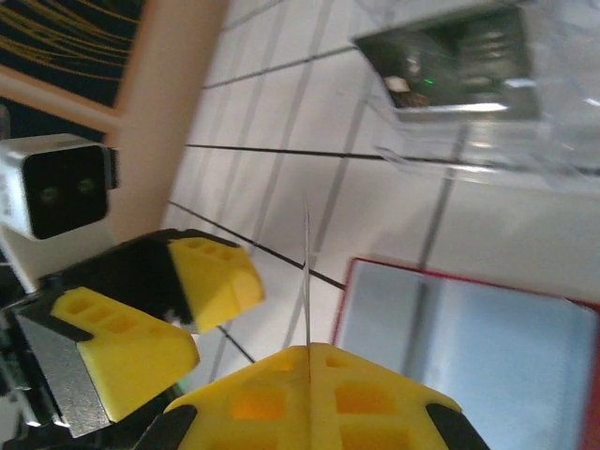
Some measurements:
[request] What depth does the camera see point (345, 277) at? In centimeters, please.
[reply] 27.3 cm.
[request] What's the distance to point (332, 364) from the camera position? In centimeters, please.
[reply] It's 8.0 cm away.
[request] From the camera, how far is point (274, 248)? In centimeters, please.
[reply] Looks like 35.5 cm.
